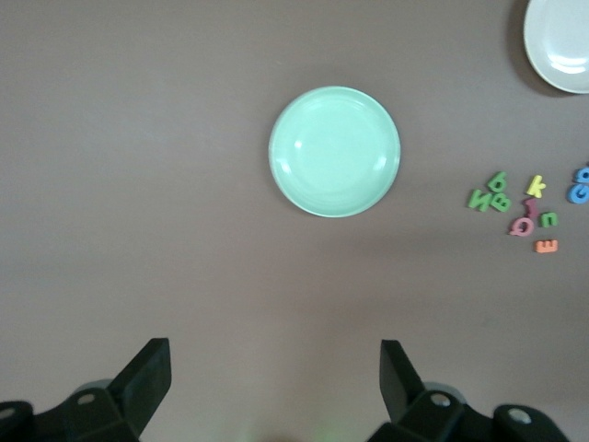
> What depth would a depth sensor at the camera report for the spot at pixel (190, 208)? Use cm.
59.7cm
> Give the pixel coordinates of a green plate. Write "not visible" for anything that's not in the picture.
(335, 152)
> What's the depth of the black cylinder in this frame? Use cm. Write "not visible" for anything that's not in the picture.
not visible
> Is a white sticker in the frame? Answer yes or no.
No
